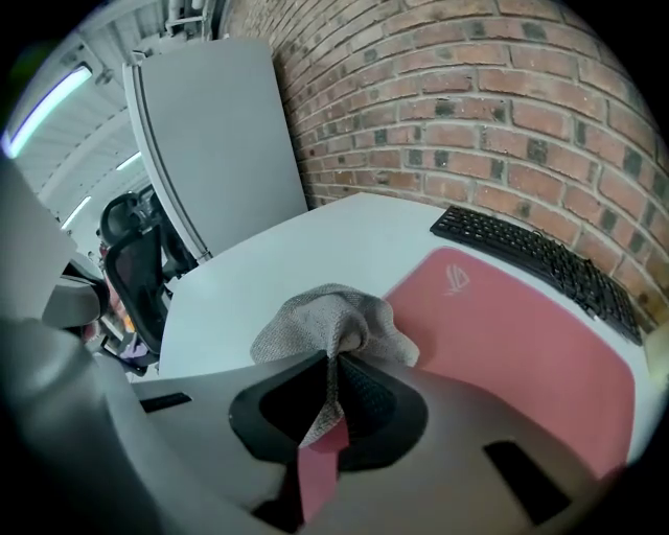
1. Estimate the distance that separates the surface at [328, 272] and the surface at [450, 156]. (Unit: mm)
~356 millimetres
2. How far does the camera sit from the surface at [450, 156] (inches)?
That's 9.7 inches.
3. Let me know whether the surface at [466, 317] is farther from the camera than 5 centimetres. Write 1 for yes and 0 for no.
1
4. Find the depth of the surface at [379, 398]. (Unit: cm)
The depth is 6.1 centimetres.
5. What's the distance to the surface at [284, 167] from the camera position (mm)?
Looks like 575 millimetres.
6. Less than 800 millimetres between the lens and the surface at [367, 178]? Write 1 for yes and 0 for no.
1
